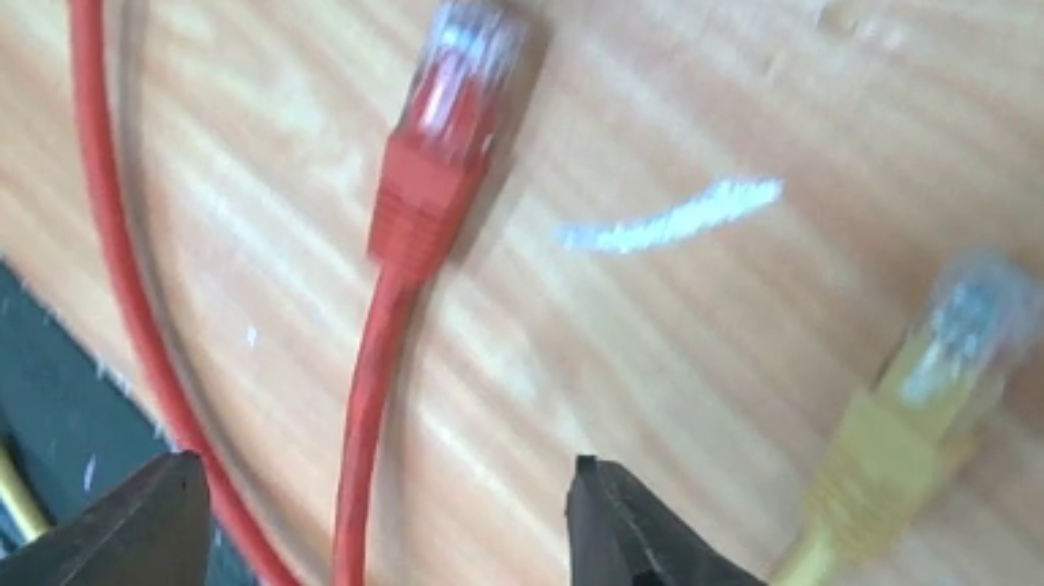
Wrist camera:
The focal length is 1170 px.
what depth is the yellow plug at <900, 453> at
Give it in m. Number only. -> 0.139
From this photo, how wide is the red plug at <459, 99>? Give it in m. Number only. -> 0.014
